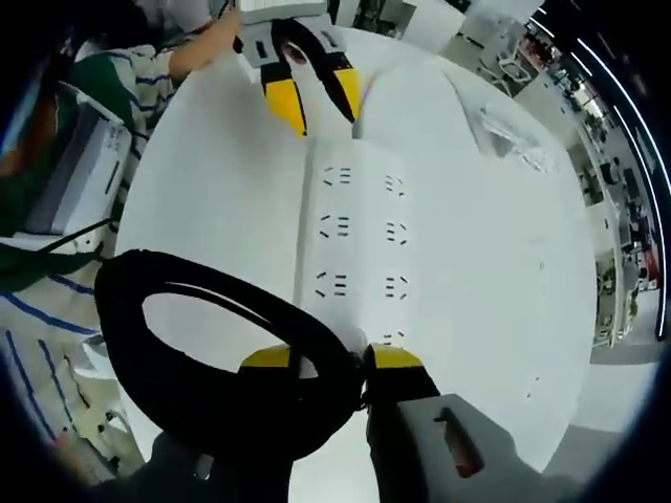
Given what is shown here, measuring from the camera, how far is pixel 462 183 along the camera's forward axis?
24.8 centimetres

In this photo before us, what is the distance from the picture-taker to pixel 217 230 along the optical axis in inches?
7.21

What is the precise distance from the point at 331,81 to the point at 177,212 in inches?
7.53

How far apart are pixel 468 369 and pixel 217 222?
319 mm

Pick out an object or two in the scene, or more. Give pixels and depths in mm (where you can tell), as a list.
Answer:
- long white power strip (356, 236)
- white tabletop (493, 272): 234 mm

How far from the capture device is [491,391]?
20.7 cm

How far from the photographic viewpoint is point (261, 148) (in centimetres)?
20.5

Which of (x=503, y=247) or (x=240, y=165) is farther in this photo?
(x=503, y=247)

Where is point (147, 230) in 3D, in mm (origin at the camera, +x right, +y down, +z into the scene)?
(-188, -23, 167)

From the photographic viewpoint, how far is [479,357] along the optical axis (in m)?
0.211

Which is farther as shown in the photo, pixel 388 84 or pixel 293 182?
pixel 388 84

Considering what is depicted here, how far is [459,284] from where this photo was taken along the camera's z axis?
22.0cm

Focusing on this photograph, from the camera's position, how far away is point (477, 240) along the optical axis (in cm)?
23.6

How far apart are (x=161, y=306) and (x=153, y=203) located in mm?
106

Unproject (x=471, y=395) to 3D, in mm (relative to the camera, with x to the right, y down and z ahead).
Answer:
(179, 185, 201)

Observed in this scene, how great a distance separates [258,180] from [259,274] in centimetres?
8.9

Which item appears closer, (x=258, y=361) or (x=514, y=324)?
(x=258, y=361)

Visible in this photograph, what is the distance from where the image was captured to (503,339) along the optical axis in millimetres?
222
